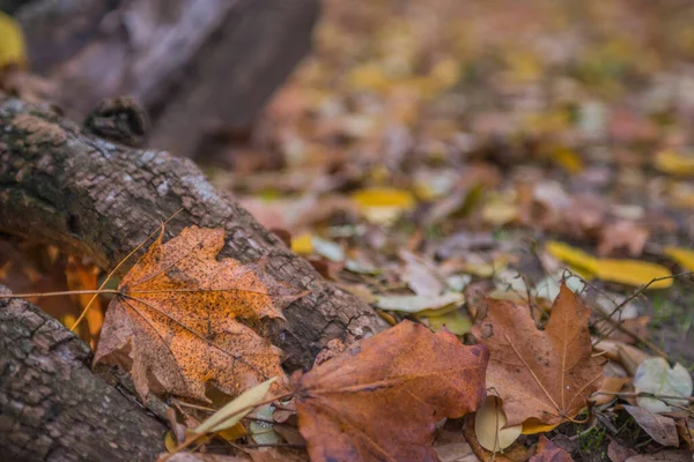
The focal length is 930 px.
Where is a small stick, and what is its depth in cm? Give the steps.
Location: (116, 269)
Endpoints: (69, 329), (181, 208)
Size in the image = √((181 − 69)² + (329 − 208)²) = 165 px
True size ≈ 8.1 cm
Distance = focal length × true size / size in the image = 930 × 8.1 / 165 = 45.7 cm
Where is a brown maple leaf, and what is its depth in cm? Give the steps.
Location: (192, 319)
Endpoints: (102, 330), (301, 293)
Size in the image = √((301 − 102)² + (330 − 293)²) = 202 px
True size ≈ 9.9 cm
Distance = focal length × true size / size in the image = 930 × 9.9 / 202 = 45.6 cm
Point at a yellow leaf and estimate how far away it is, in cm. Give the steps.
Location: (612, 267)
Endpoints: (547, 251), (671, 282)
Size in the image = √((671 − 547)² + (282 − 251)²) = 128 px
True size ≈ 8.7 cm
Distance = focal length × true size / size in the image = 930 × 8.7 / 128 = 63.2 cm
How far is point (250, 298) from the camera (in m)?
0.458
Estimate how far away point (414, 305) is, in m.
0.534
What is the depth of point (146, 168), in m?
0.501
